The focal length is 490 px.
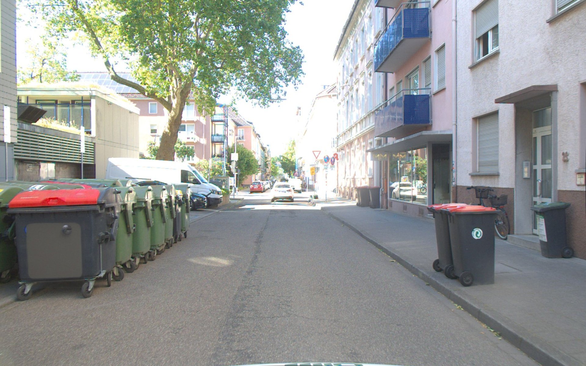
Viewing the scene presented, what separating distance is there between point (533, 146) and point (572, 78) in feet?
6.76

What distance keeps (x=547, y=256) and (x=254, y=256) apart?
18.2 feet

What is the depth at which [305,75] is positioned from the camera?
37.3m

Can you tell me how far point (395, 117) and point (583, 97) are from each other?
9.86 metres

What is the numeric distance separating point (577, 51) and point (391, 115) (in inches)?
399

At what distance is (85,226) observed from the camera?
6.68 m

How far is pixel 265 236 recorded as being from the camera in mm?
14164

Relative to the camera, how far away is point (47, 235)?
6652mm

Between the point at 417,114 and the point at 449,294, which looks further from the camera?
the point at 417,114

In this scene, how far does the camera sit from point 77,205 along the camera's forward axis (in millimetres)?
6648

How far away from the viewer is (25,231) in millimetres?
6651

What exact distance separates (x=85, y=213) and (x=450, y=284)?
5154mm

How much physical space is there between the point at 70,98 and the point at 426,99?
1007 inches

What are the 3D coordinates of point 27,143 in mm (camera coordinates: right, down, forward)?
(-13266, -1710, 24161)

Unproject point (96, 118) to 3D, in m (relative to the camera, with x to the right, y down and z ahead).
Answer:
(-13.44, -3.90, 32.95)

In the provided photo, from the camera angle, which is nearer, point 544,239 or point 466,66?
point 544,239

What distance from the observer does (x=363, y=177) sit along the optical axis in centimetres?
3080

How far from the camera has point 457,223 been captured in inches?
279

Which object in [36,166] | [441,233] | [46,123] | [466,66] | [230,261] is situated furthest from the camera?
[46,123]

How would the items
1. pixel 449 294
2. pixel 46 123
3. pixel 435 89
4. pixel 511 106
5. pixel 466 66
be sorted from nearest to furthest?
pixel 449 294
pixel 511 106
pixel 466 66
pixel 435 89
pixel 46 123

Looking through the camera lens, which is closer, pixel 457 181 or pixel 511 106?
pixel 511 106

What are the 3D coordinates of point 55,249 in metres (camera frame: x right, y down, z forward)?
(-3.27, 0.90, 6.65)

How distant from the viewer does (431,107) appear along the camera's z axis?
54.9ft
